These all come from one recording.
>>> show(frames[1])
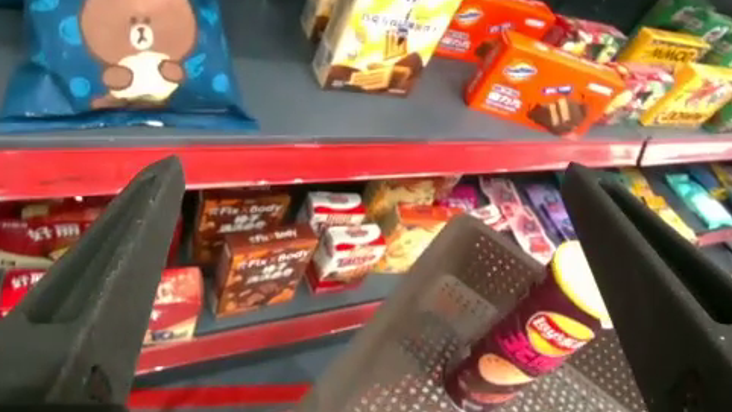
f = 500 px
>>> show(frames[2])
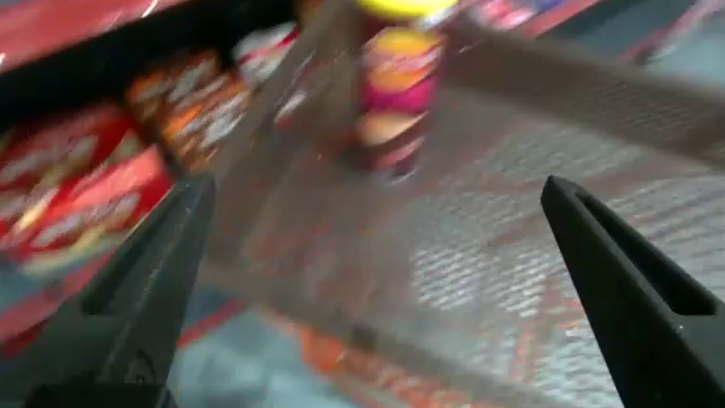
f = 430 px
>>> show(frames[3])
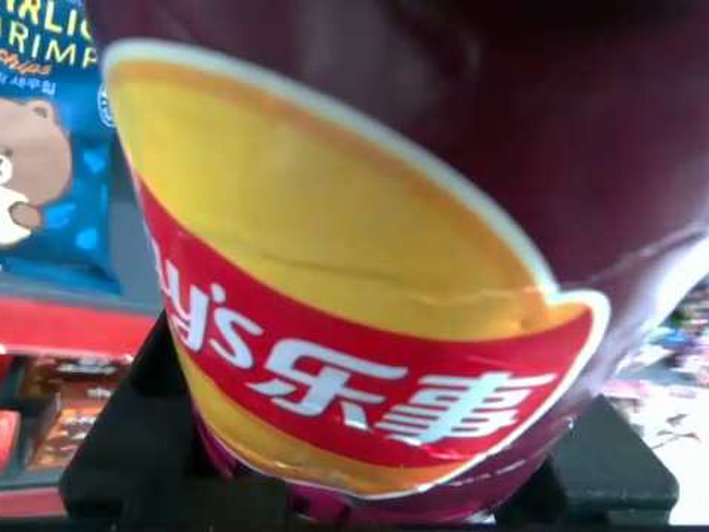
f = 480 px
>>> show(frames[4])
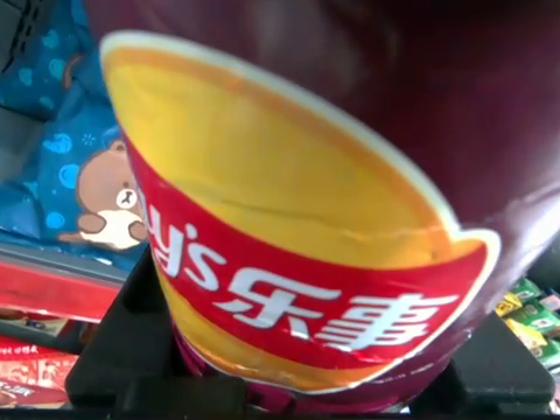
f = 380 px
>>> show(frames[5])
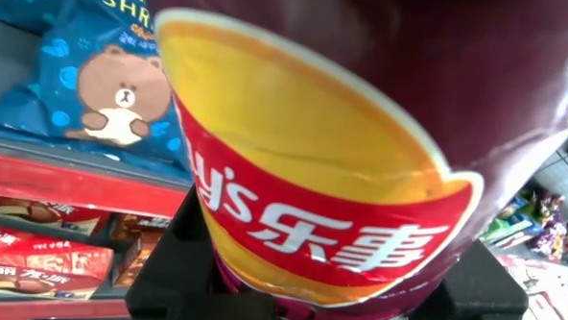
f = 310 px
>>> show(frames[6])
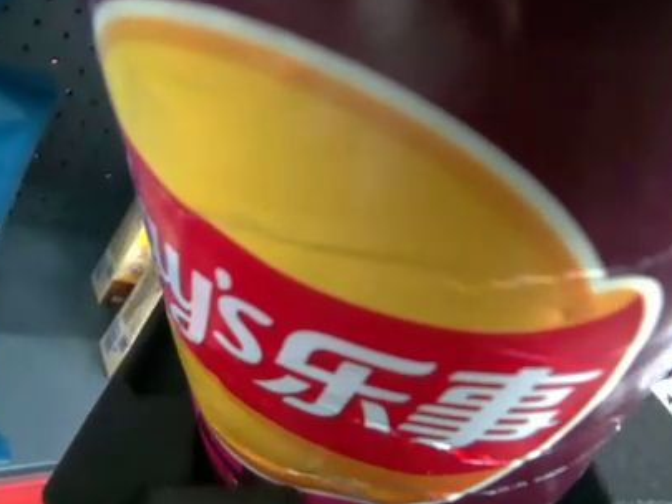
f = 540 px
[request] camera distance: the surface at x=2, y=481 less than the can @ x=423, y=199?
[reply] No
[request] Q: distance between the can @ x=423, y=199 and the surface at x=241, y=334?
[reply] 24 millimetres
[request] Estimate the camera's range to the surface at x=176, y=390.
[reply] 86 millimetres
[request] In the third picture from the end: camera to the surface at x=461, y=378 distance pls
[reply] 75 millimetres
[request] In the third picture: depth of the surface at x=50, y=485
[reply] 573 millimetres
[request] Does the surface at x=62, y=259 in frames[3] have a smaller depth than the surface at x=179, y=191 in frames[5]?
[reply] Yes
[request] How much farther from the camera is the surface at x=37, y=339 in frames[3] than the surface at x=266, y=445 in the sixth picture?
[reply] 253 millimetres
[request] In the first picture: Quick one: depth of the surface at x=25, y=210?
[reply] 591 millimetres
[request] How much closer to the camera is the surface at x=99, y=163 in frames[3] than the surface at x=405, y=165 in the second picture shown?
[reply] 78 millimetres
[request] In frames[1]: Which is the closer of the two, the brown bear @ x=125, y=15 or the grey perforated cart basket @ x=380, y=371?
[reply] The brown bear
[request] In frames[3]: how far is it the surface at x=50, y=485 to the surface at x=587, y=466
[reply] 689 millimetres
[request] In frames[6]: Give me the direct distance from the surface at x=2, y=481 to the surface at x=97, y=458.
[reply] 337 millimetres
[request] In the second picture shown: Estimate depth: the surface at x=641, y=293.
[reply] 84 millimetres
